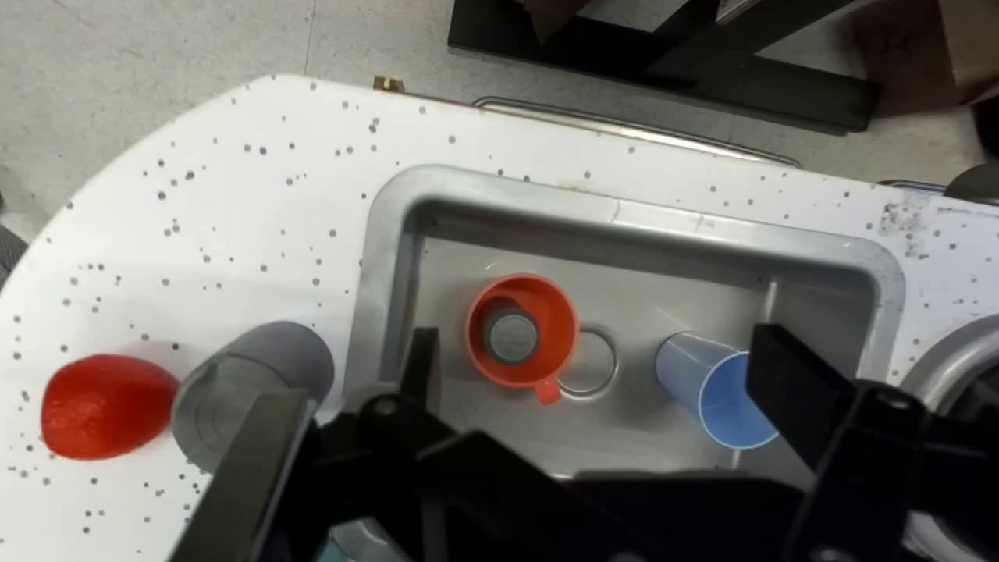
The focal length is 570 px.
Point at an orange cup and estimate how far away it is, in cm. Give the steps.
Location: (556, 350)
Edges: (504, 385), (538, 276)
Apparent span = √((538 − 504)² + (385 − 276)²) = 114 px
Actual span ≈ 5.6 cm
Distance = focal length × actual span ÷ apparent span = 570 × 5.6 ÷ 114 = 28.0 cm
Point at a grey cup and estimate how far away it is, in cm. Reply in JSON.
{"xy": [285, 362], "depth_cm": 20.9}
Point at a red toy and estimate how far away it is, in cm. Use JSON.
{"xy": [109, 405], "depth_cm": 22.4}
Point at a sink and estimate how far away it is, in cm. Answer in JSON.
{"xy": [687, 227], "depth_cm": 26.0}
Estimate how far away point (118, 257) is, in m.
0.25
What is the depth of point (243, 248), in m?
0.25
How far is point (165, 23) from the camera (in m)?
0.75
